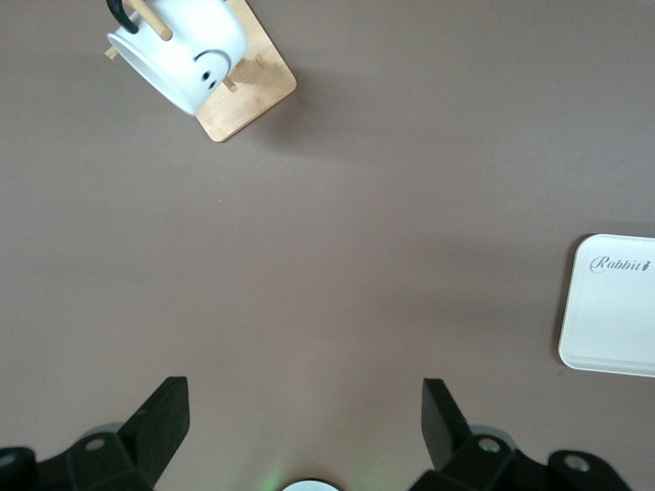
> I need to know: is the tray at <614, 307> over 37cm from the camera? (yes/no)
Yes
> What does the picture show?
It shows a robot gripper over a plain surface with a white mug on a wooden rack and a white tray-like item.
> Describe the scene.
A white mug with a simple face on it hangs on a wooden rack at the top left of a plain grey-brown surface. A white, round-cornered tray-like item with writing on it sits at the right, partly out of view. Two black gripper fingers reach in from the bottom, with a white rounded object partly visible between them.
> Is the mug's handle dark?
Yes, the mug's handle is dark.
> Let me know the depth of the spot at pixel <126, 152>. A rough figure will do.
64cm
